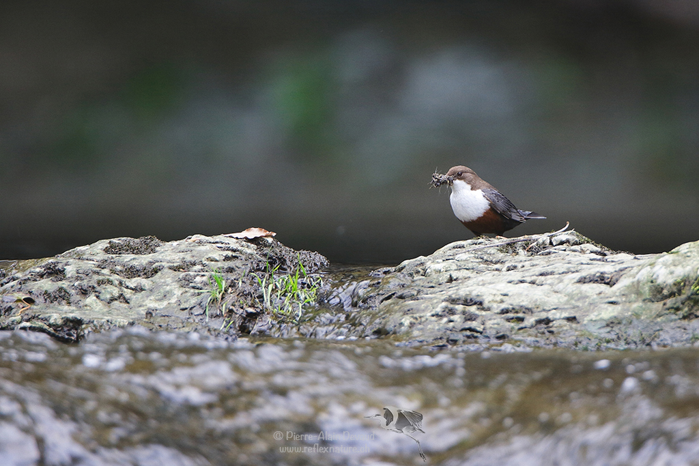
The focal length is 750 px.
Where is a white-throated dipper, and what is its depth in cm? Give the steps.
Location: (480, 202)
Endpoints: (435, 173), (517, 225)
Size in the image = √((517 − 435)² + (225 − 173)²) = 97 px
Actual size ≈ 15.5 cm
Distance = focal length × actual size / size in the image = 750 × 15.5 / 97 = 119.8 cm
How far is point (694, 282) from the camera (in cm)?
75.0
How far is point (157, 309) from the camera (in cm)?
89.8
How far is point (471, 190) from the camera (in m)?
1.21
